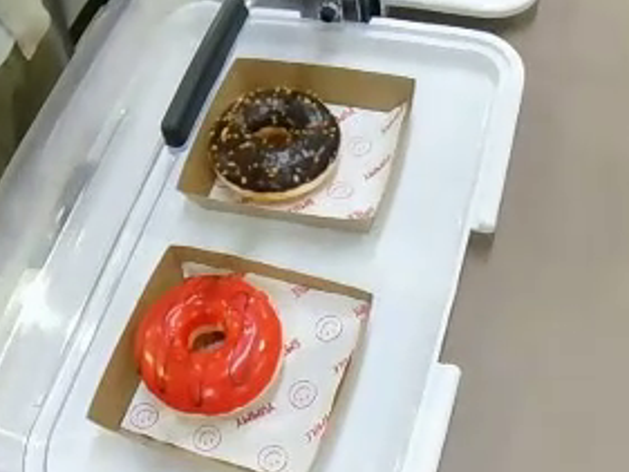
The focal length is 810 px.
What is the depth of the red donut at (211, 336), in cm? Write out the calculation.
Physical span ≈ 8.8 cm
Opposite edges: (135, 345), (280, 345)
Span in pixels = 280 - 135 = 145 px
Distance from the camera = focal length × physical span / span in pixels = 810 × 8.8 / 145 = 49.2 cm
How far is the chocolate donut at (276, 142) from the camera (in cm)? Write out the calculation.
Physical span ≈ 8.9 cm
Opposite edges: (211, 144), (339, 144)
Span in pixels = 339 - 211 = 128 px
Distance from the camera = focal length × physical span / span in pixels = 810 × 8.9 / 128 = 56.3 cm
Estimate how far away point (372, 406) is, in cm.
48.3
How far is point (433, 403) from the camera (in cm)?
45.8
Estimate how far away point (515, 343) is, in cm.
49.3
